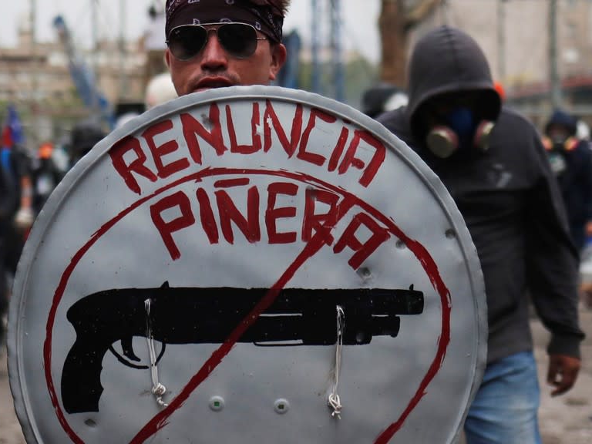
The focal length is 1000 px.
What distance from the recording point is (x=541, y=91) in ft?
97.8

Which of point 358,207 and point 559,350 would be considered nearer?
point 358,207

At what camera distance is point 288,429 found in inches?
57.4

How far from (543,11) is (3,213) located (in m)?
37.7

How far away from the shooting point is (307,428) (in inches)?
57.5

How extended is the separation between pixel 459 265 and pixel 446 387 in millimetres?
180

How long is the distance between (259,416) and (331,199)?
0.33 m

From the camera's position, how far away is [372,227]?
146 centimetres

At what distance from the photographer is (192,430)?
4.76 ft

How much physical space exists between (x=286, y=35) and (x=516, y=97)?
1782 centimetres

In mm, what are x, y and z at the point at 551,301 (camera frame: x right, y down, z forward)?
(733, 229, 2867)

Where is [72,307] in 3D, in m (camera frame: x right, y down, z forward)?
(-0.32, 0.12, 1.43)

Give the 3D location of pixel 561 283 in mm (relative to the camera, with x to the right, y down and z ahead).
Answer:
(756, 174, 2846)

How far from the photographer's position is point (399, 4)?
15.6 m

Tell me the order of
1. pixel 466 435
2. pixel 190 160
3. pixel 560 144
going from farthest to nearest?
pixel 560 144 → pixel 466 435 → pixel 190 160

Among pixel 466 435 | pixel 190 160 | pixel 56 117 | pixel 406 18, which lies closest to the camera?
pixel 190 160

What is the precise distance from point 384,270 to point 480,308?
15 cm

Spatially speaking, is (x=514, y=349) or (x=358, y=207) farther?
(x=514, y=349)

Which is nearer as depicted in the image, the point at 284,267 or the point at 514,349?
the point at 284,267

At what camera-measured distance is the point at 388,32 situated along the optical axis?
15544mm

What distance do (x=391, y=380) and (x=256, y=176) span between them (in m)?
0.36

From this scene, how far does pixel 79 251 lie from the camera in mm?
1438

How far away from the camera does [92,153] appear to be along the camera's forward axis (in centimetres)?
145
